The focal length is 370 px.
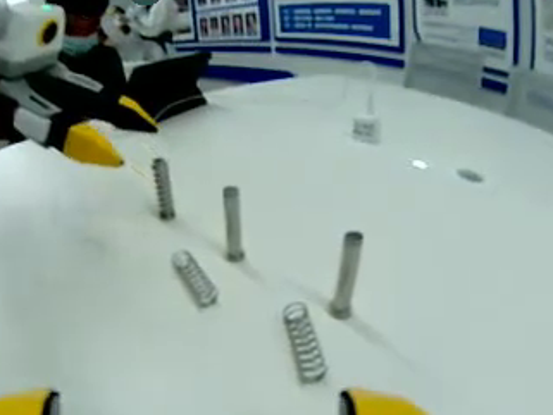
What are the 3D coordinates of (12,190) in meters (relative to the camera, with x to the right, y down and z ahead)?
(-0.353, -0.028, 0.397)

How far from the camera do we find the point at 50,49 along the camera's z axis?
257 mm

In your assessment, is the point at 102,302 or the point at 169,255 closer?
the point at 102,302

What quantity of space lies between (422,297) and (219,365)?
0.488 feet

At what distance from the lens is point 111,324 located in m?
0.207

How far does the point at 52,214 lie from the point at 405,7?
2289 millimetres

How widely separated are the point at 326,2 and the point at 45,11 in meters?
2.533

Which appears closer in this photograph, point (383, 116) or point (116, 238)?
point (116, 238)

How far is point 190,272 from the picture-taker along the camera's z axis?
0.803ft

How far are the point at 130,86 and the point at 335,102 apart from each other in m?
0.443

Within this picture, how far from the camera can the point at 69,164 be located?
0.470 m

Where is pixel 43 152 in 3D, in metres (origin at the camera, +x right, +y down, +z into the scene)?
(-0.401, -0.103, 0.535)

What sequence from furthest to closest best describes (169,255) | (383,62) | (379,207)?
(383,62) → (379,207) → (169,255)

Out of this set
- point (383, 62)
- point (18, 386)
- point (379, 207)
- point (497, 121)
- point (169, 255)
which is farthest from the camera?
point (383, 62)

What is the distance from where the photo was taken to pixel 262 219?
1.081 feet

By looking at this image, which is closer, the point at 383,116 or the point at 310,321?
the point at 310,321

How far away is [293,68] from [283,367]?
2892 mm

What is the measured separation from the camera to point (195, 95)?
0.758 m

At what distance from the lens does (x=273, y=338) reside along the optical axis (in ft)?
0.679

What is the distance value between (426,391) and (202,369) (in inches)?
5.01

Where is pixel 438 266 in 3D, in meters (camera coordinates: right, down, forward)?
(0.133, 0.045, 0.271)

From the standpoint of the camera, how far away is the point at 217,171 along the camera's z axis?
43.2 cm

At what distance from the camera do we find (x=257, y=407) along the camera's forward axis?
0.164 m
